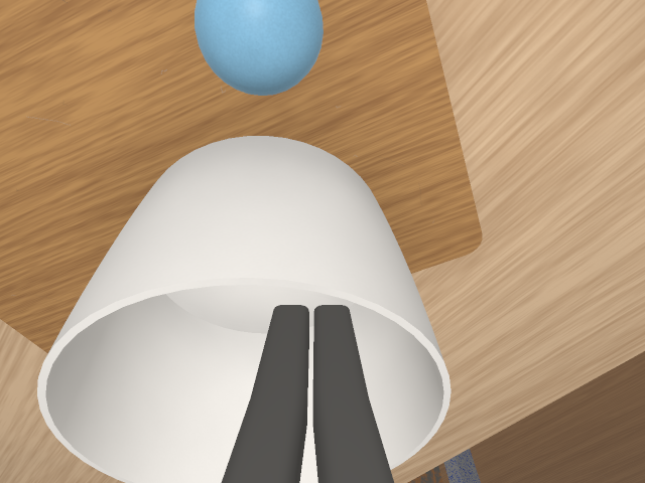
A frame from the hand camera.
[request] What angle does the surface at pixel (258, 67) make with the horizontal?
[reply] around 21°
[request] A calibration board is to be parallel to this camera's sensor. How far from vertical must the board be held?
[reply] around 52°
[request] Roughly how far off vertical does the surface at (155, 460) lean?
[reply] around 1°
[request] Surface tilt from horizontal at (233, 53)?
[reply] around 23°
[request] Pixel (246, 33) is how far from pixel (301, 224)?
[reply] around 5.5 centimeters
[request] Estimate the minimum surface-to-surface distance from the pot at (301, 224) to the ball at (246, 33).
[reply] around 2.3 centimeters
